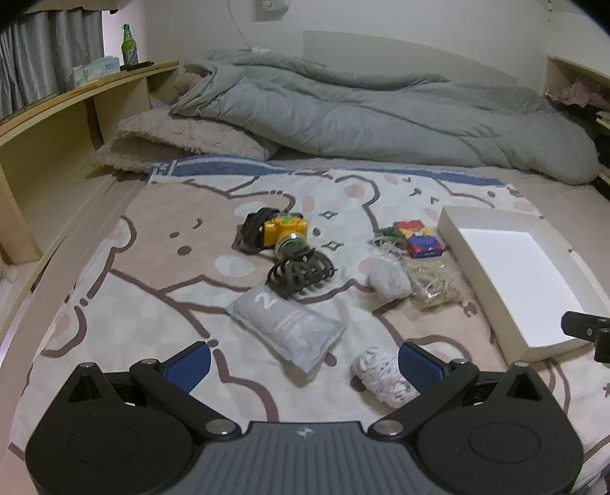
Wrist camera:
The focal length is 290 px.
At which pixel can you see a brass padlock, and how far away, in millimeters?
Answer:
brass padlock not visible
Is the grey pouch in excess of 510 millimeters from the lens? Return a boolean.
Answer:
false
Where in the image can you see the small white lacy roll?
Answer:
381,375
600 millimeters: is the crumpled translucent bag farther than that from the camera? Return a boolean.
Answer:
false
